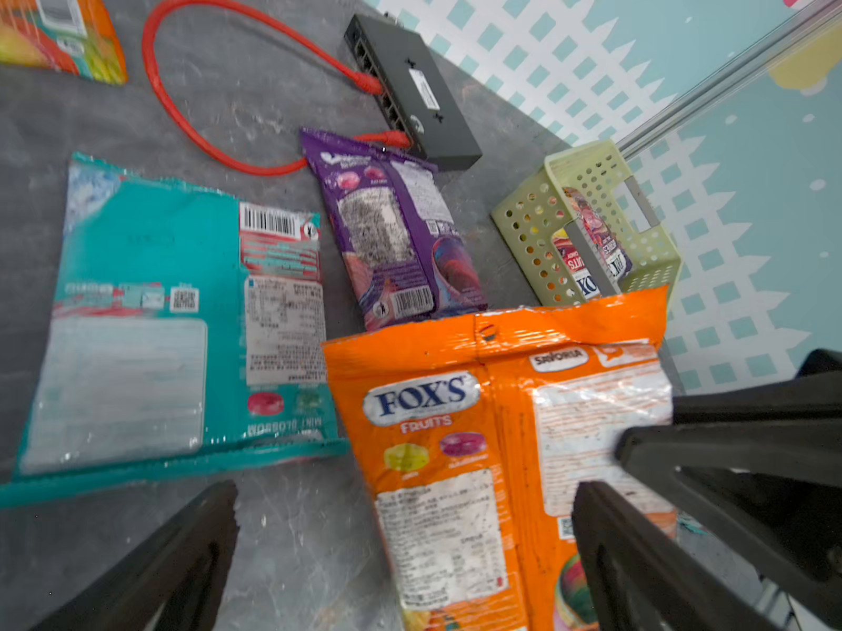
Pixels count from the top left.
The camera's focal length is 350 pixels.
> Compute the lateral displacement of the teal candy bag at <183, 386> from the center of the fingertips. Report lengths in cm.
Left: 10.1 cm
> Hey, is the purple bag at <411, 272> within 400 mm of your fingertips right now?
Yes
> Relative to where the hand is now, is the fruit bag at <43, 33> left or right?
Left
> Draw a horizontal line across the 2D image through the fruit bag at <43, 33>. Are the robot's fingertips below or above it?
Below
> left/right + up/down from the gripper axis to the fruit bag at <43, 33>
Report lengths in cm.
Left: 19.2 cm; up: 12.4 cm
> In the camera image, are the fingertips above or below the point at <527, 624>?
Above
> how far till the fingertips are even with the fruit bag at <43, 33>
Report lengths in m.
About 0.168 m
